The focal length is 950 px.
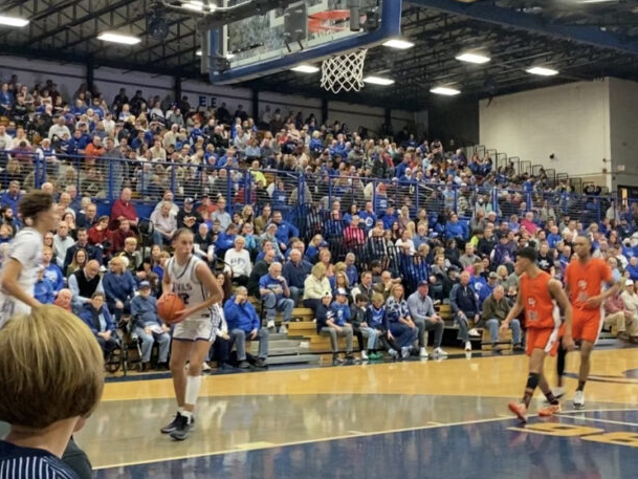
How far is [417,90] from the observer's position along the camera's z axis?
38.4 m

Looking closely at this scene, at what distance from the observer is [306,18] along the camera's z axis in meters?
10.3

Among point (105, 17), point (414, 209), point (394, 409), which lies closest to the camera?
point (394, 409)

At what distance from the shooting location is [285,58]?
1058 centimetres

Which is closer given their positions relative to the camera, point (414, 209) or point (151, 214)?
point (151, 214)

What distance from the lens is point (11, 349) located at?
181 centimetres

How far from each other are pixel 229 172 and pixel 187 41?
514 inches

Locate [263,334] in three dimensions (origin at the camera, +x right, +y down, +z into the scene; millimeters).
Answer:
(-869, 1498, 14955)

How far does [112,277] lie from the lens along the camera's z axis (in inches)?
559

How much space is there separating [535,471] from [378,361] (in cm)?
975

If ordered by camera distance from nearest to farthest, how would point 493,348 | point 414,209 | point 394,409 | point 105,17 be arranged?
1. point 394,409
2. point 493,348
3. point 414,209
4. point 105,17

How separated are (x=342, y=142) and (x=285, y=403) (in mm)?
17754

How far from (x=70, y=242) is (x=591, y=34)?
59.3 ft

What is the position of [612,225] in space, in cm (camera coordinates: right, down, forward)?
(862, -40, 2761)

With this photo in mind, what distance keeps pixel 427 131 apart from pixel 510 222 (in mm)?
16814

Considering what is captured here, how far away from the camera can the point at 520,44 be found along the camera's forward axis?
30360 mm

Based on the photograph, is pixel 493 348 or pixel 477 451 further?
pixel 493 348

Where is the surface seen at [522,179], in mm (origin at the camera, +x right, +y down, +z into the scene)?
(6817, -2003, 31644)

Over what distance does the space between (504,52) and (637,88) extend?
622 centimetres

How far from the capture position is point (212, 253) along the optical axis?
51.9 ft

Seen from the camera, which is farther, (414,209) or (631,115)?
(631,115)

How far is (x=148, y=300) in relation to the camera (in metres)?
14.0

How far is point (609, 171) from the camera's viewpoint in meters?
32.8
